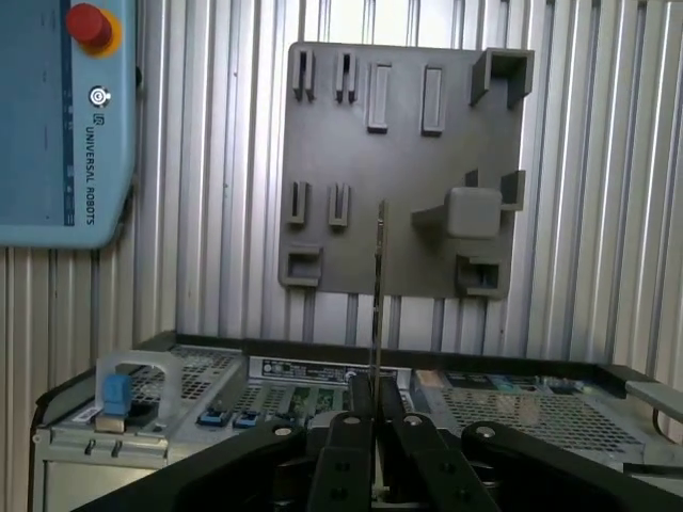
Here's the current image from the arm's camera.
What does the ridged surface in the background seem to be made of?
Corrugated metal
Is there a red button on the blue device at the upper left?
Yes, a round red button is on the blue device.
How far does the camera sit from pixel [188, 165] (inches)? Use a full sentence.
The picture puts pixel [188, 165] at a depth of 14.9 inches.
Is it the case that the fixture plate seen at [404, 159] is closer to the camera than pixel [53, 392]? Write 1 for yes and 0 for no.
0
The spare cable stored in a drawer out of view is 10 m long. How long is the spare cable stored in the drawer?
10 m
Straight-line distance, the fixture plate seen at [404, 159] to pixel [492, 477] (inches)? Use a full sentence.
The real-world distance between the fixture plate seen at [404, 159] and pixel [492, 477] is approximately 12.0 inches.
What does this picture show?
A robot gripper holds a thin upright item in front of an open metal electronics chassis, with a grey slotted plate and part of a blue Universal Robots device against a ridged wall.
